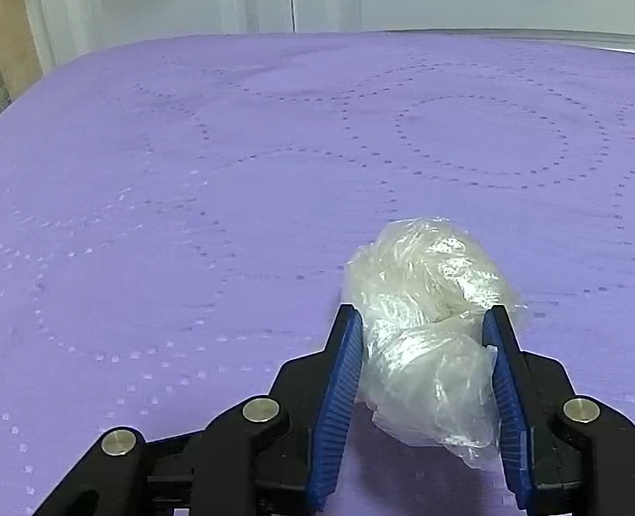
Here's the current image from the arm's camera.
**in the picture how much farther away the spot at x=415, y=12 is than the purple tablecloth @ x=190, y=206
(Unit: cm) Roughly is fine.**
Around 38 centimeters.

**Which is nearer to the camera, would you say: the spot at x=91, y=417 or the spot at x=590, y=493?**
The spot at x=590, y=493.

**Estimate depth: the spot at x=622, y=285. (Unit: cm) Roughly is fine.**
Around 17 centimeters.

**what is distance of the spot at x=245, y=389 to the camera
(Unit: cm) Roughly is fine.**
Around 17 centimeters.

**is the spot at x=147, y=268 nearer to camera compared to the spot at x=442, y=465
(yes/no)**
No.

